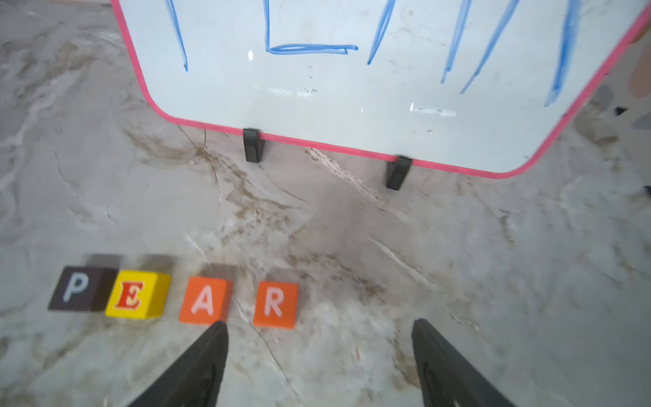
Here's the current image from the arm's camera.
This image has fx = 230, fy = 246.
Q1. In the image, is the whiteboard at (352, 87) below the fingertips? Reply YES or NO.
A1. NO

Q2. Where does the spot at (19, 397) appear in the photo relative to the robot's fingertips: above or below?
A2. below

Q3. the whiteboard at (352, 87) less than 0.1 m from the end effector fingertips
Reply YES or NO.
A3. NO

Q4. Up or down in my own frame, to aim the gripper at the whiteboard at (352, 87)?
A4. up

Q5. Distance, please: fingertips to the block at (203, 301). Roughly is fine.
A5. 12 cm

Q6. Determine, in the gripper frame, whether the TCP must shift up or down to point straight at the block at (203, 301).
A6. down

